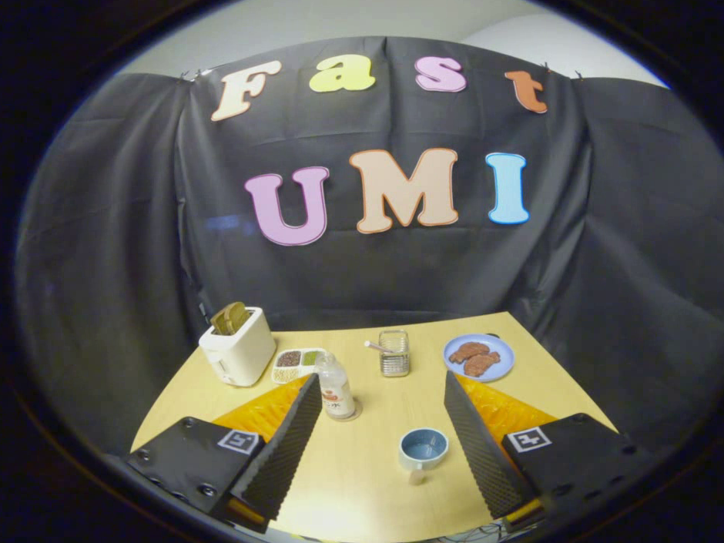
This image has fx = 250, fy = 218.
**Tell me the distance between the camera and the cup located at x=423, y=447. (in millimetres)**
Around 335 millimetres.

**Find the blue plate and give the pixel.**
x=454, y=347

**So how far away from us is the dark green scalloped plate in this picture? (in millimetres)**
I can't answer that: there isn't a dark green scalloped plate in the photo.

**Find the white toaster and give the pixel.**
x=239, y=349

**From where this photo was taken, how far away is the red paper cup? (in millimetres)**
No red paper cup in view, so I can't say.

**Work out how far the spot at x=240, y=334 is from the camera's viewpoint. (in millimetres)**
Around 546 millimetres.

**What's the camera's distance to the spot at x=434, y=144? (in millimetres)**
Around 731 millimetres.

